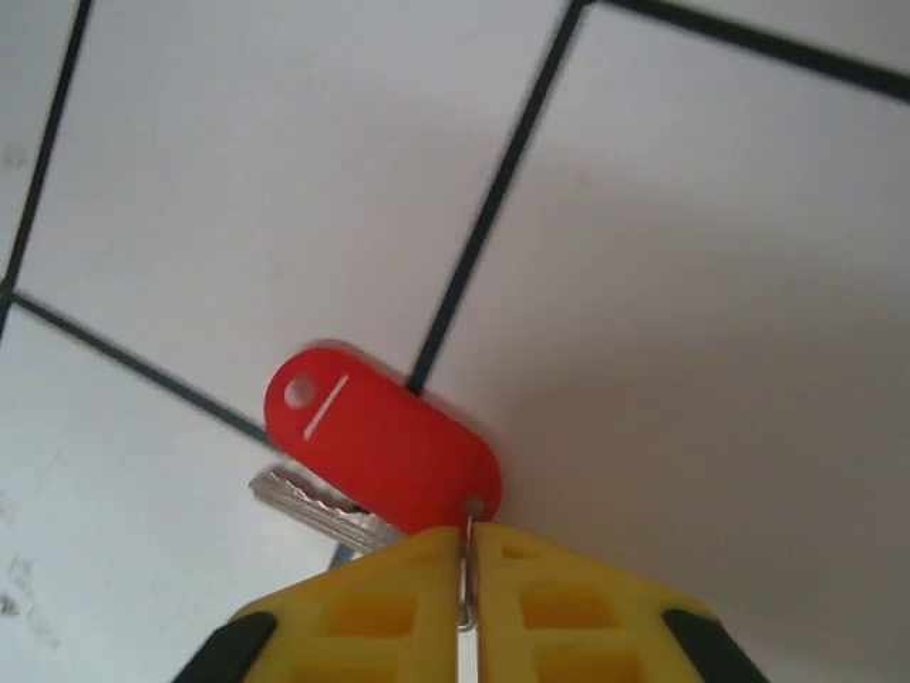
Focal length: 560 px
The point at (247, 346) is 0 millimetres above the floor.
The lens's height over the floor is 101 millimetres.
